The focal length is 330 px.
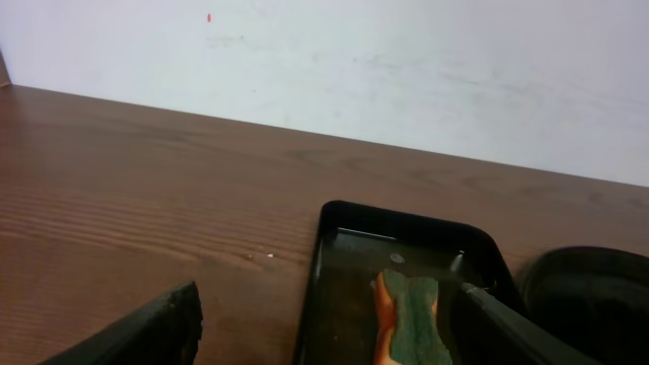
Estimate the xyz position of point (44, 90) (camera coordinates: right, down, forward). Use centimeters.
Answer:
(-50.1, -16.3, 57.5)

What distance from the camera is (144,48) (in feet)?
1.774

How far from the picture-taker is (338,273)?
32.4cm

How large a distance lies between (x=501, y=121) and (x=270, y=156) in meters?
0.420

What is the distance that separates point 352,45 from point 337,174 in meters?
0.217

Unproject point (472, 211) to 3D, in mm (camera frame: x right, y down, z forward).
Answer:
(206, 41, 471)

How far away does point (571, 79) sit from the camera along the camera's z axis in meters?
0.556

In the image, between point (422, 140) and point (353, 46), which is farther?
point (422, 140)

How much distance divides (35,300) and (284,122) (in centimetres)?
43.2

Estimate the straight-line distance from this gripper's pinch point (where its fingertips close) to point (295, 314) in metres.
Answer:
0.202

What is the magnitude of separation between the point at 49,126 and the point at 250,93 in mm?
299

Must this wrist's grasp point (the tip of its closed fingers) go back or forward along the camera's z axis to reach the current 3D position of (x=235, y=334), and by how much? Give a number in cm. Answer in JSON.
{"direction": "forward", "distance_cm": 16.0}

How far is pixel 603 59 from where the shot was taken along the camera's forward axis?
0.540 metres

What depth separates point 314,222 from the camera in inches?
15.35

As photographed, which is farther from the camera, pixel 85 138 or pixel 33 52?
pixel 33 52

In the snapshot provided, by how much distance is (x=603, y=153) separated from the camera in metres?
0.628

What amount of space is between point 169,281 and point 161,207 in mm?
111

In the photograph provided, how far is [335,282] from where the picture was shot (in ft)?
1.029

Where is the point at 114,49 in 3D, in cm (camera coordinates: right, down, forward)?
(-35.6, -22.3, 54.3)

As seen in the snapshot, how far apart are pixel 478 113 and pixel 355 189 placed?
0.963ft

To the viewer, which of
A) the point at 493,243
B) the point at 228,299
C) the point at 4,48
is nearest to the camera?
the point at 228,299

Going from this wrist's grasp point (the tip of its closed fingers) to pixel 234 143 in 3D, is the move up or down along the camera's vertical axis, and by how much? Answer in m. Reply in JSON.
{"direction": "up", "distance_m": 0.097}

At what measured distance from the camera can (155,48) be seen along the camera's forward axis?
540 mm

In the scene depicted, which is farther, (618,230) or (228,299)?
(618,230)

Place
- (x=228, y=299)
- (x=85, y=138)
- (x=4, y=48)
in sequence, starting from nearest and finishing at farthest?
(x=228, y=299), (x=85, y=138), (x=4, y=48)

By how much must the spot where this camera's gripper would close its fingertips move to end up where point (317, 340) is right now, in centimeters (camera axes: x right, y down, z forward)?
(-0.7, 9.1, 16.4)

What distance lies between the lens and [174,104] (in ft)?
1.940
